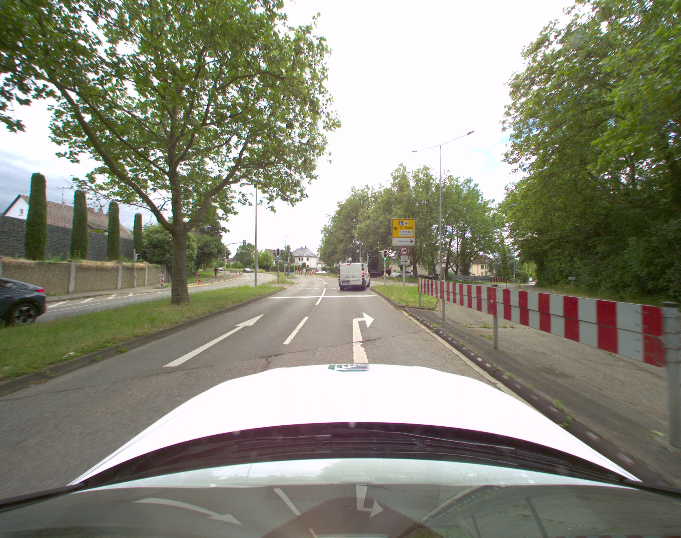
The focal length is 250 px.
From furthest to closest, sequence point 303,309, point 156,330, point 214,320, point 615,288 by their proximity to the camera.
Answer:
point 615,288 → point 303,309 → point 214,320 → point 156,330

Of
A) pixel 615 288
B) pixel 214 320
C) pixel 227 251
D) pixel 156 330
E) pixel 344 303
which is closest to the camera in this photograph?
pixel 156 330

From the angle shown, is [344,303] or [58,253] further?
[58,253]

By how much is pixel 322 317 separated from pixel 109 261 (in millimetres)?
26485

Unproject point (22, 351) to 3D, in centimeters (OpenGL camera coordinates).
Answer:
(-513, -131, -405)

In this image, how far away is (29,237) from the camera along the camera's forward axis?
16.8 metres

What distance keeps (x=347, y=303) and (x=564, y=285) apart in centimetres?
2060

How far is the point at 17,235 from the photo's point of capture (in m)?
17.0

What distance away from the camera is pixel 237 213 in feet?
49.1

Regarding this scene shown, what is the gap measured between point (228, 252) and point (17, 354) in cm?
4654

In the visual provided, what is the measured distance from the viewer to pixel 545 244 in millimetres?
25393

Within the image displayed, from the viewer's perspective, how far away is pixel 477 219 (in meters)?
37.9

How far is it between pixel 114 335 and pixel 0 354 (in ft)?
4.87

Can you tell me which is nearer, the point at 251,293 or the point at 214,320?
the point at 214,320

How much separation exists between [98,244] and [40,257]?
22.8ft

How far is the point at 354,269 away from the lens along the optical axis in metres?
17.5

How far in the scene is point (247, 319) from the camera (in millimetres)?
8131

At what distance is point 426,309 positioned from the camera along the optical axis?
9347 mm

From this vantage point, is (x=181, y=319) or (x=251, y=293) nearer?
(x=181, y=319)

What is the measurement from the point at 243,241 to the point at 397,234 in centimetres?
3001

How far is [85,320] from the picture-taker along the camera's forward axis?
22.2 feet

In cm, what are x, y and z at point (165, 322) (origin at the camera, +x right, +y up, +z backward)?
(-476, -143, -675)

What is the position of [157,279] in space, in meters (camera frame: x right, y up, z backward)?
(-20.67, -1.30, -28.04)
